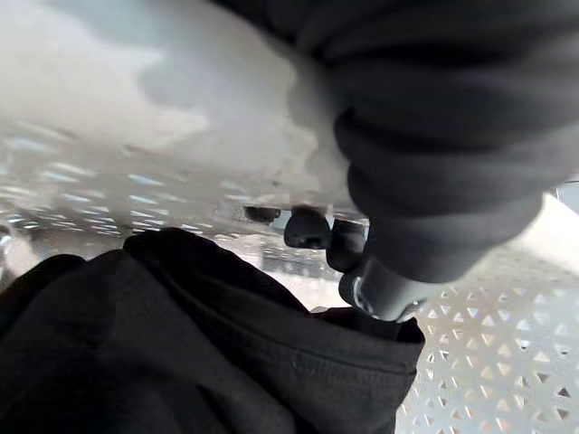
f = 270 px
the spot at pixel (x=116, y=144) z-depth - 2.7 inches
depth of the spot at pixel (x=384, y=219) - 2.9 inches
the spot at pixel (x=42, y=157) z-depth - 3.0 inches
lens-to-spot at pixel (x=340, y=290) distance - 4.7 inches
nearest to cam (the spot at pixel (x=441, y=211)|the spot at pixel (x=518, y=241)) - The spot at pixel (x=441, y=211)
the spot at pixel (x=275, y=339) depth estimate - 3.6 inches
